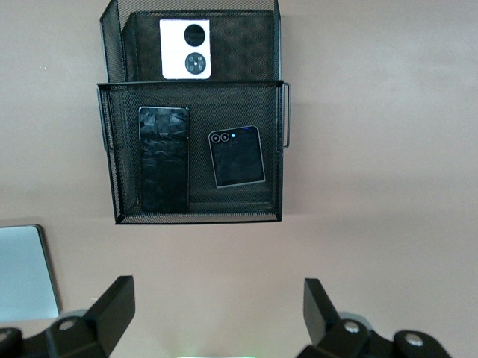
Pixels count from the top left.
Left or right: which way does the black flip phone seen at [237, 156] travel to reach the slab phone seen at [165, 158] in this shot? left
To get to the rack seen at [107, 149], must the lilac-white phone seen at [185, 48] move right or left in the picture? left
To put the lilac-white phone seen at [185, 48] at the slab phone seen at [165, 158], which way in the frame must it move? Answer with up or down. down
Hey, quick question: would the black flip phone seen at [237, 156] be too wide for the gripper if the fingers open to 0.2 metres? no
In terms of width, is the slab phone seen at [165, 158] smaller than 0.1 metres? yes
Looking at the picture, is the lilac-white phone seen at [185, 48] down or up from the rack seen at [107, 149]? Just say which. up
